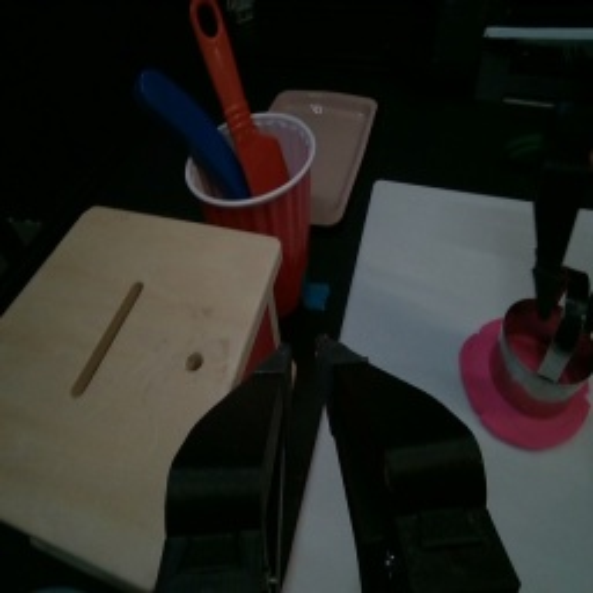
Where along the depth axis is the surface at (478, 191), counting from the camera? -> About 37.0 centimeters
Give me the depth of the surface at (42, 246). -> About 39.2 centimeters
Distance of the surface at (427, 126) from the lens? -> About 44.4 centimeters
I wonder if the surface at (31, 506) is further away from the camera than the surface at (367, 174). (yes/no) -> No
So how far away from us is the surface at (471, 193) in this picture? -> About 37.1 centimeters
